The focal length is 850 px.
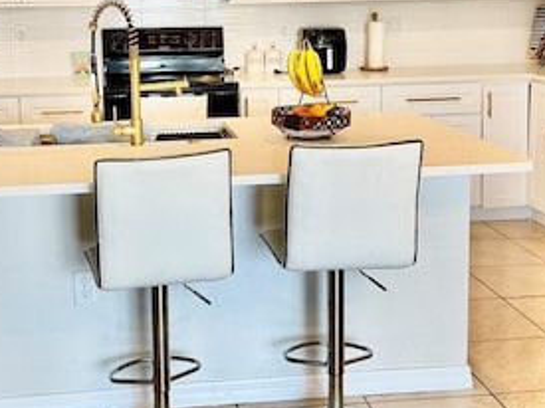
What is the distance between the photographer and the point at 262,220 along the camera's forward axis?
2.86 m

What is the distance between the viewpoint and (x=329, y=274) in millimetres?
2643

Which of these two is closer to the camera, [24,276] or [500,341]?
[24,276]

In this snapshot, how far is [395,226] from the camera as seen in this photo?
245 cm

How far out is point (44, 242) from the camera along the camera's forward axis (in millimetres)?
2714

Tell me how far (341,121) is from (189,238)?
0.82 m

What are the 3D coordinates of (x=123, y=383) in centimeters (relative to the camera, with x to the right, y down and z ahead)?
(-47, 56, 271)

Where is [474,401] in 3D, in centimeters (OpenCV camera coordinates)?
(68, 67, 300)

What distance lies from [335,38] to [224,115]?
0.91m

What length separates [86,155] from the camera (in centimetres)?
268

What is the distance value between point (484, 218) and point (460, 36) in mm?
1162

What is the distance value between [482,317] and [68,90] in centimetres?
241

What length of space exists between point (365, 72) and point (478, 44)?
85cm

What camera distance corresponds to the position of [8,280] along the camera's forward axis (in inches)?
107

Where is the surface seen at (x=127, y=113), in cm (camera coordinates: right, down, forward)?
(-78, -49, 449)

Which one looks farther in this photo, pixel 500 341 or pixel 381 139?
pixel 500 341

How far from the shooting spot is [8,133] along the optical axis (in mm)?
3044

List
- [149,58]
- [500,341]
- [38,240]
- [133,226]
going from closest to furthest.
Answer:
[133,226]
[38,240]
[500,341]
[149,58]

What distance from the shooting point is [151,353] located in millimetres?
2854

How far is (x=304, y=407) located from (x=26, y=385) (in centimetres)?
93

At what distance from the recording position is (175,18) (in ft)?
16.3

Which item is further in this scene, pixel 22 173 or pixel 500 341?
pixel 500 341

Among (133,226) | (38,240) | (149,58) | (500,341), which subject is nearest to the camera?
(133,226)
